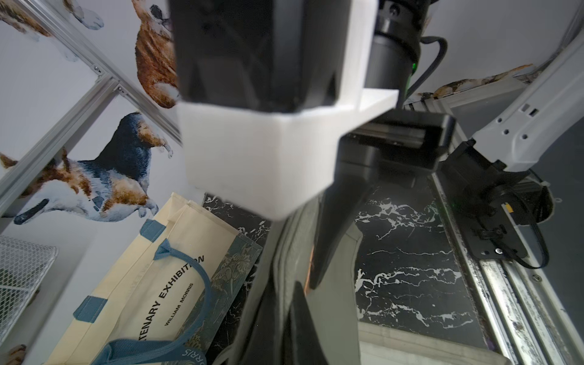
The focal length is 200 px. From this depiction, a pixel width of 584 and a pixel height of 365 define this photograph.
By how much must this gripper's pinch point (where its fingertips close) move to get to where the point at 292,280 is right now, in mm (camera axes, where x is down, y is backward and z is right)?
(-10, 9, 3)

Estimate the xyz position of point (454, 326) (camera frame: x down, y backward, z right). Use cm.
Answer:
(22.3, -32.6, 27.0)

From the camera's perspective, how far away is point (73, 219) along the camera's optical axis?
0.460 meters

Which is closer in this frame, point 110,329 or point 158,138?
point 110,329

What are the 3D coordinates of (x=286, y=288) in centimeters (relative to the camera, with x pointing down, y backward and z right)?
(4.2, -8.2, 0.0)

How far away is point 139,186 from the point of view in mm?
599

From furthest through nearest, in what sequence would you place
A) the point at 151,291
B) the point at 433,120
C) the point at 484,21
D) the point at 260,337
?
the point at 484,21 > the point at 151,291 > the point at 433,120 > the point at 260,337

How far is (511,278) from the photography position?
0.329 m

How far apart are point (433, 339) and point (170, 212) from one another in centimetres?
50.2

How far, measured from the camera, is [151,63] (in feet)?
1.829

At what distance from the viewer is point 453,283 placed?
13.97 inches

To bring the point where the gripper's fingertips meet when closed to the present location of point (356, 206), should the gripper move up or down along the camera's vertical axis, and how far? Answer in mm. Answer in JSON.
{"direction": "up", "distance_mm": 36}

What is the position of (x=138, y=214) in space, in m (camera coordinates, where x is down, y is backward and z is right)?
(0.098, -0.582, -0.419)

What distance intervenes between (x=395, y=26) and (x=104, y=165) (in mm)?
681

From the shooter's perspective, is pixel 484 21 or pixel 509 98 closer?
pixel 484 21

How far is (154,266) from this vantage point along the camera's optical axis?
359 mm

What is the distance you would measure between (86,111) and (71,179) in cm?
15.9

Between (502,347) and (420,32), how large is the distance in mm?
424

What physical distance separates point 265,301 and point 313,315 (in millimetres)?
85

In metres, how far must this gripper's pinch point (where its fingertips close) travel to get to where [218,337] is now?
0.509

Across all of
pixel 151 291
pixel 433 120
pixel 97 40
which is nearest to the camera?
pixel 433 120

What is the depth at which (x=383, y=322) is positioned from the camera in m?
0.366

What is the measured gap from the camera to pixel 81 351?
1.195ft

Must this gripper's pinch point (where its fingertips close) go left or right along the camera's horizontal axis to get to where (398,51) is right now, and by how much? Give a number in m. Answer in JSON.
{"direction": "right", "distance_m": 0.066}

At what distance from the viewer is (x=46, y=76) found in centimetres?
46.2

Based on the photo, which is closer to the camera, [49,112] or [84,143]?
[49,112]

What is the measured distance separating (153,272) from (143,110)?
50.3cm
